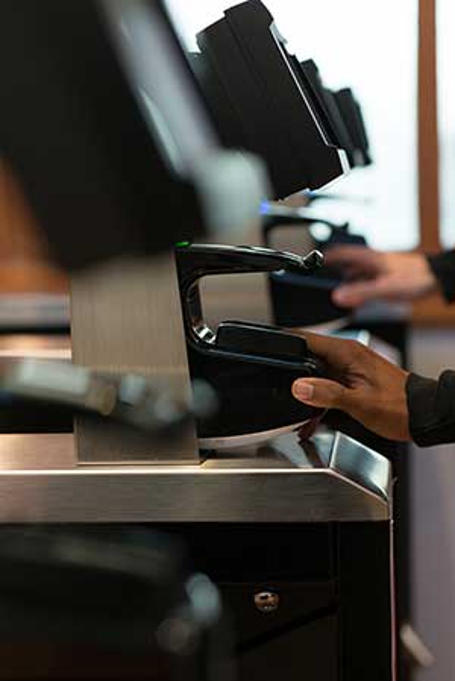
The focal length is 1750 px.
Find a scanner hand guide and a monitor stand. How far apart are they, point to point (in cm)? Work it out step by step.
Scanner hand guide: pixel (244, 351), depth: about 168.1 cm
Monitor stand: pixel (134, 345), depth: about 165.9 cm
Offset in the image plane: about 10.6 cm
Depth offset = 168.1 - 165.9 = 2.2 cm
Straight-line distance = sqrt(offset in the image plane^2 + depth offset^2) = sqrt(10.6^2 + 2.2^2) = 10.8 cm
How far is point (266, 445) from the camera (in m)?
1.727
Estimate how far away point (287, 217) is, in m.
2.413
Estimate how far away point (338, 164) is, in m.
1.654
